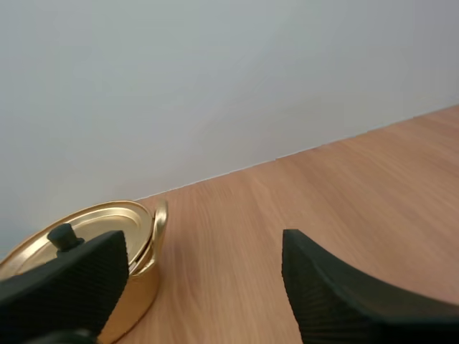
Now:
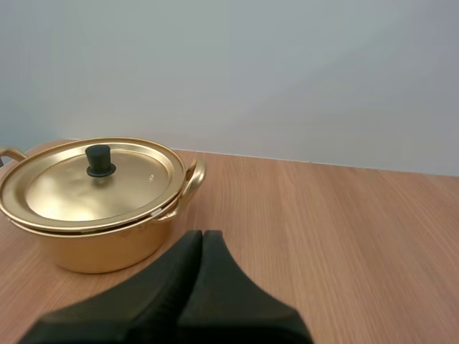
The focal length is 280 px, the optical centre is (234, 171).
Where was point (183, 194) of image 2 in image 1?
[153, 240]
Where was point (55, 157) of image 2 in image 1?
[22, 256]
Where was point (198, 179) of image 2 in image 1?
[161, 220]
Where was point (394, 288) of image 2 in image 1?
[383, 246]
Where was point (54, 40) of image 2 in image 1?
out of view
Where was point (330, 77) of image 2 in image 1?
[259, 77]
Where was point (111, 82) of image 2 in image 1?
[63, 160]
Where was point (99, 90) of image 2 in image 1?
[55, 172]
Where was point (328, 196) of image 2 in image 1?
[301, 183]
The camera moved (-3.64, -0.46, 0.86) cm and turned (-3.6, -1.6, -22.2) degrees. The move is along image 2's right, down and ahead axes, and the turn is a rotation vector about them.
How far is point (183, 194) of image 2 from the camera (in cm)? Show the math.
Match in image 1: (153, 240)
Lens distortion: small
With the camera's turn undone = (153, 240) rotated by (3.6, 1.6, 22.2) degrees = (146, 188)
Shift in x = 146 − 183 = -37 px
Pixels from centre = 146 − 234 = -88 px
Depth = (focal length × move right − pixels from centre × move ahead) / shift = (280 × (-3.64) − (-88) × 0.86) / (-37) = (-1019.2 − (-75.68)) / (-37) = -943.52 / (-37) = 25.5 cm
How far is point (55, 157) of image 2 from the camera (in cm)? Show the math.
Match in image 1: (22, 256)
Lens distortion: small
With the camera's turn undone = (22, 256) rotated by (3.6, 1.6, 22.2) degrees = (23, 154)
Shift in x = 23 − 55 = -32 px
Pixels from centre = 23 − 234 = -211 px
Depth = (focal length × move right − pixels from centre × move ahead) / shift = (280 × (-3.64) − (-211) × 0.86) / (-32) = (-1019.2 − (-181.46)) / (-32) = -837.74 / (-32) = 26.2 cm
